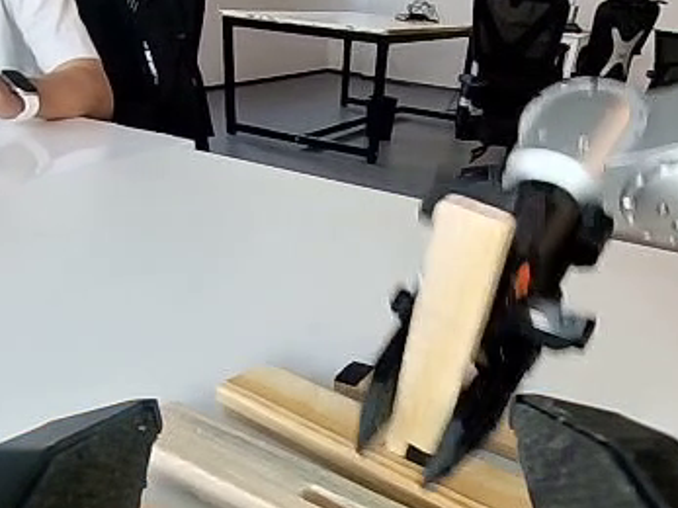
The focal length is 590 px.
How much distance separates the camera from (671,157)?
0.904 feet

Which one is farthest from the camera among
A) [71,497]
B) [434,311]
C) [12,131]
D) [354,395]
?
[12,131]

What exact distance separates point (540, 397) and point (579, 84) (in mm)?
234

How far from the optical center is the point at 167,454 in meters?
0.249

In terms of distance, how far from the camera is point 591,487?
7.1cm

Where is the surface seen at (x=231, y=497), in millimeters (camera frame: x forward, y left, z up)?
(233, 45, -102)

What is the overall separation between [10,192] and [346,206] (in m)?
0.335

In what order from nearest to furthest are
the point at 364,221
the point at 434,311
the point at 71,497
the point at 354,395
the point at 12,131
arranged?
the point at 71,497 → the point at 434,311 → the point at 354,395 → the point at 364,221 → the point at 12,131

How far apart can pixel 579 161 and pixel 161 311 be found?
0.904 feet

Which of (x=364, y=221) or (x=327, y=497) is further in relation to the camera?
(x=364, y=221)

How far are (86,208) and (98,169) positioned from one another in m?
0.135

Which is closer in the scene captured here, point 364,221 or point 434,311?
point 434,311

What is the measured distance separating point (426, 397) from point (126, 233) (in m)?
0.372

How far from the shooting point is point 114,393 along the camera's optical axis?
0.316m

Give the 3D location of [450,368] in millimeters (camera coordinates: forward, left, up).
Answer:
(237, -45, -46)

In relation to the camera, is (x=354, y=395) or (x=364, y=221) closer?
(x=354, y=395)

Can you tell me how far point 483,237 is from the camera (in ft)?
0.725

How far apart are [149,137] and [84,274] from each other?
444 mm

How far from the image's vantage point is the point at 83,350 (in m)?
0.353

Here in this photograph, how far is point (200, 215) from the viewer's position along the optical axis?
0.589m

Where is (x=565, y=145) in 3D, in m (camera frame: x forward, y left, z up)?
(0.272, -0.096, 0.044)

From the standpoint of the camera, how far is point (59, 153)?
0.737 metres

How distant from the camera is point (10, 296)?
0.407 metres
